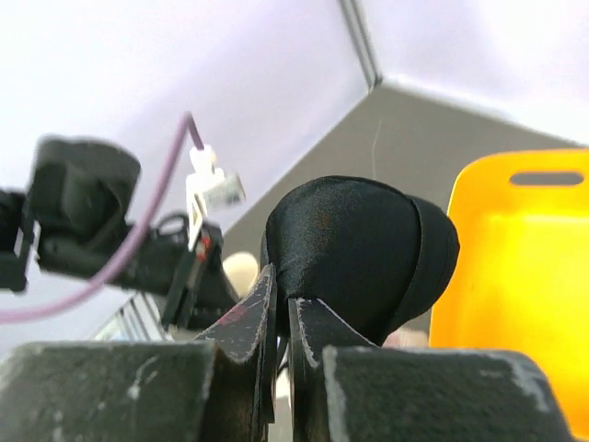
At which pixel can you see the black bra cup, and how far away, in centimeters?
(359, 244), 13.5 centimeters

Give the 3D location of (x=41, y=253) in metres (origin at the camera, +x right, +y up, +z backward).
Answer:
(-0.204, -0.024, -0.288)

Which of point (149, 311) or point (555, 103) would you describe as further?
point (149, 311)

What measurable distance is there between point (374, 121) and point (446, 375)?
2.640 feet

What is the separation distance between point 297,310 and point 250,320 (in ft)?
0.044

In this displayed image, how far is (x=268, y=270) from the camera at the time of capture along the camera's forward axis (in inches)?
5.24

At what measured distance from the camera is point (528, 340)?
44.2 centimetres

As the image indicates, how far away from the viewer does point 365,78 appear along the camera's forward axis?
0.874 m

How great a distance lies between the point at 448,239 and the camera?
0.504 ft

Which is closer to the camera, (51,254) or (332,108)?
(51,254)

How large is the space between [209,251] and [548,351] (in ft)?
1.357

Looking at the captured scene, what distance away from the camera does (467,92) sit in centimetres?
69.6

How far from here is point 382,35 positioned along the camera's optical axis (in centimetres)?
76.1

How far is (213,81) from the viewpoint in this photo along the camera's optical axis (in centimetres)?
66.9

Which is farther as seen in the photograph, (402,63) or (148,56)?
(402,63)

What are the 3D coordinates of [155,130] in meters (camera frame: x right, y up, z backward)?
(-0.251, 0.170, -0.650)

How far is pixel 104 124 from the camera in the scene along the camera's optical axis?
1.956 feet

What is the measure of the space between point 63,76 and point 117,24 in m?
0.114
